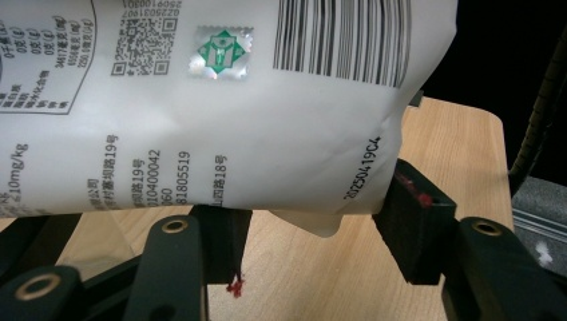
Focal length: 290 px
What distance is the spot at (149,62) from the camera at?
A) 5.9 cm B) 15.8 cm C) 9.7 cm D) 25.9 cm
A
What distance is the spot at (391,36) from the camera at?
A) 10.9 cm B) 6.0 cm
B
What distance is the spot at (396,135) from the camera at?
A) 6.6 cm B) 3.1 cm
A
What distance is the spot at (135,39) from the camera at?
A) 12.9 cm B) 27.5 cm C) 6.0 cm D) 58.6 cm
C
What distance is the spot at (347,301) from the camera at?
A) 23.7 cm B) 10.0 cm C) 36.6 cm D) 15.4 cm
D
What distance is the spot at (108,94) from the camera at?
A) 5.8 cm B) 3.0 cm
A
